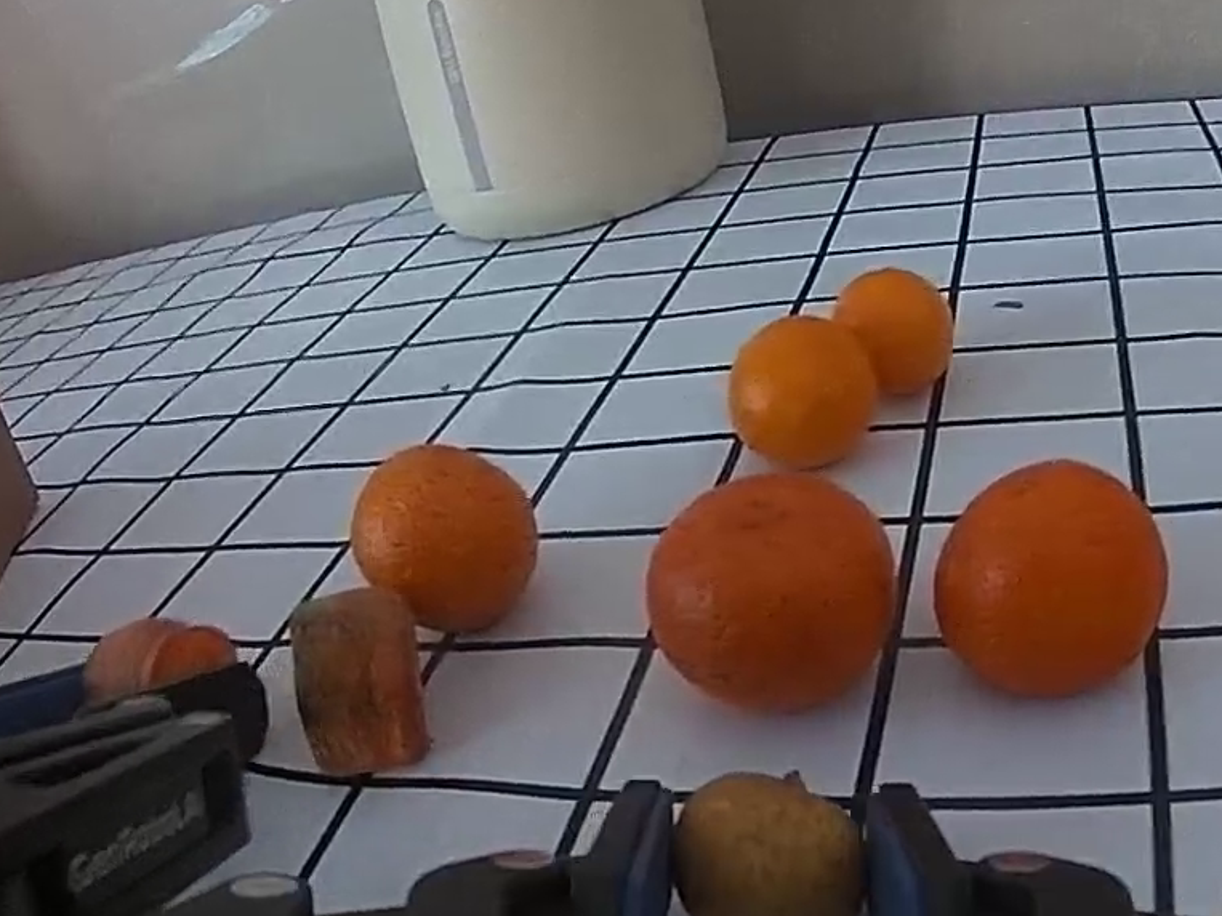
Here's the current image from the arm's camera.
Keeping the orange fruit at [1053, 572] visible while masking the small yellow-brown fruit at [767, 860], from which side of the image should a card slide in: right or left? left
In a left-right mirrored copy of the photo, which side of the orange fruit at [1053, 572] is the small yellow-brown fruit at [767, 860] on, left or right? right
